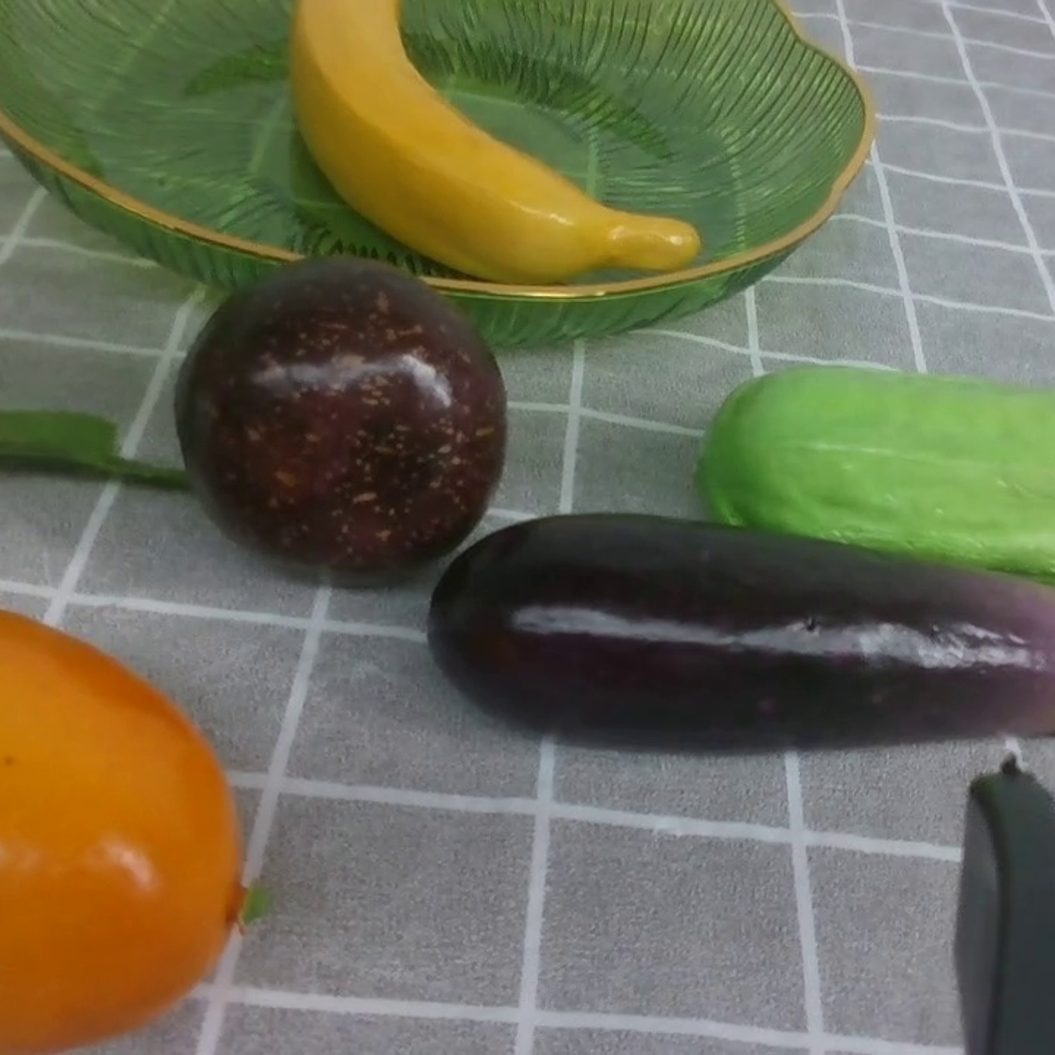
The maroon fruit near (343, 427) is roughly 6.1 centimetres across.
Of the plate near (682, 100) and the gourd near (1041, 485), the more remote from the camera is the plate.
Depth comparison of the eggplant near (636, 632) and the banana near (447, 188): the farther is the banana.
